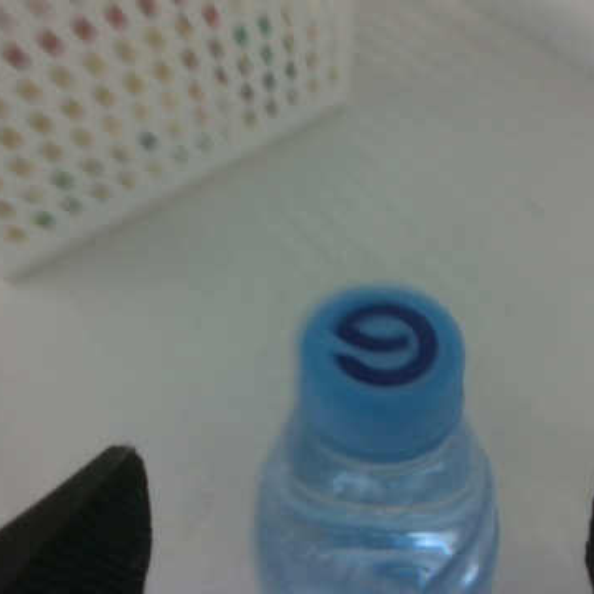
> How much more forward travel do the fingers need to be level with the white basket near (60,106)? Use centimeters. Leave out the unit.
23.0
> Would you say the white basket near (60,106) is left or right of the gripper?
left
